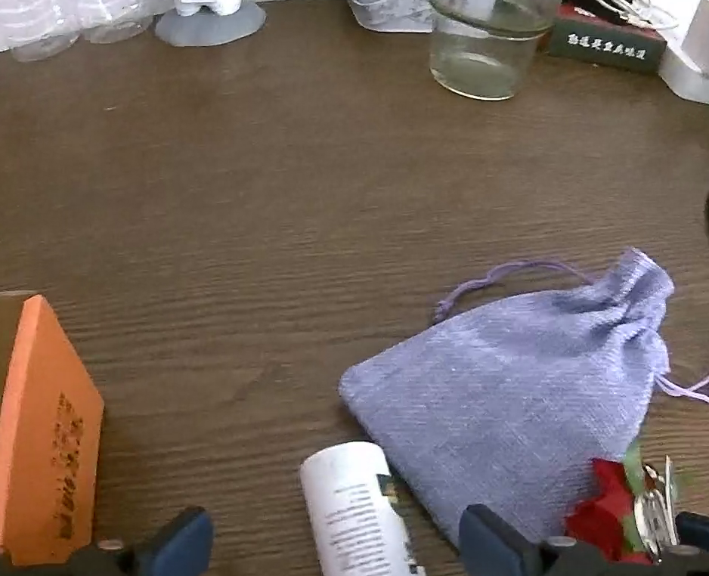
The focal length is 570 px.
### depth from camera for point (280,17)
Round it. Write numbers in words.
forty-one centimetres

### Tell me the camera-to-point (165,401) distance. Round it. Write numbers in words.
twenty-one centimetres

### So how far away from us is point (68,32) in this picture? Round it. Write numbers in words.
thirty-eight centimetres

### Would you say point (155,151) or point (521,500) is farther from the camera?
point (155,151)

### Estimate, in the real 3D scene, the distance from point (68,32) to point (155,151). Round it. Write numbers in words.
nineteen centimetres

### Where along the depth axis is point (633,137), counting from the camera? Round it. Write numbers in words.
thirty-four centimetres

